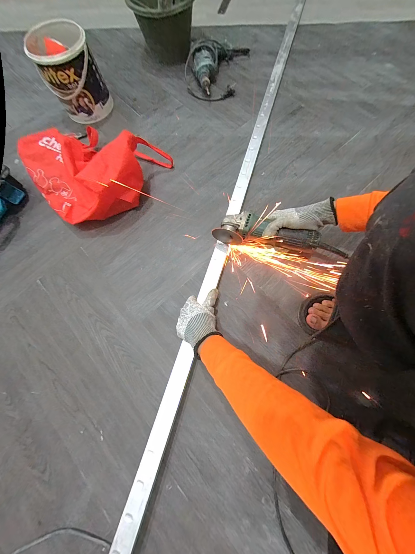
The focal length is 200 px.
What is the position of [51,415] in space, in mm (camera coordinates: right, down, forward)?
(-381, 336, 496)

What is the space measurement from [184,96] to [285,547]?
1.343 m

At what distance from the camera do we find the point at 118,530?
38.0cm

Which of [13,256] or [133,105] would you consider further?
[133,105]

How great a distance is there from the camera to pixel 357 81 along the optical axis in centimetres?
78.0

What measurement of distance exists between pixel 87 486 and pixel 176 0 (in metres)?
1.460

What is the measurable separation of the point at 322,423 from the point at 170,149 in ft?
2.729

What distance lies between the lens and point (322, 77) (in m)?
0.794

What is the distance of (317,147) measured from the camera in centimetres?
70.5

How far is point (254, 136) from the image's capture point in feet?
2.310

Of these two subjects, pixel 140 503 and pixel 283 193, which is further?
pixel 283 193

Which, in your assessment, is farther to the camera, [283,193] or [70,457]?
[283,193]

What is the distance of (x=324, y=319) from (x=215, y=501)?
1.564 feet

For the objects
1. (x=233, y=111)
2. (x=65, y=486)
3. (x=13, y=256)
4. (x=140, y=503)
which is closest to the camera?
(x=140, y=503)

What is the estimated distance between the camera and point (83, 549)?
428 mm

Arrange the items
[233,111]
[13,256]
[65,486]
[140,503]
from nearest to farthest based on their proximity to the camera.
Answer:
[140,503] < [65,486] < [13,256] < [233,111]

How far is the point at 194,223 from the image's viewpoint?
2.070 ft

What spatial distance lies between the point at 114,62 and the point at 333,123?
3.052ft

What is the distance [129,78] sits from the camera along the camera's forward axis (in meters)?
0.828

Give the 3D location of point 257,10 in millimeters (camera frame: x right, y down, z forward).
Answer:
(223, -1187, 907)

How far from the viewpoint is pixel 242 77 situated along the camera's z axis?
0.801m

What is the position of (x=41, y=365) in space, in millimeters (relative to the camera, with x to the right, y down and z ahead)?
(-430, 229, 528)

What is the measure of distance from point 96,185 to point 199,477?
72.7cm
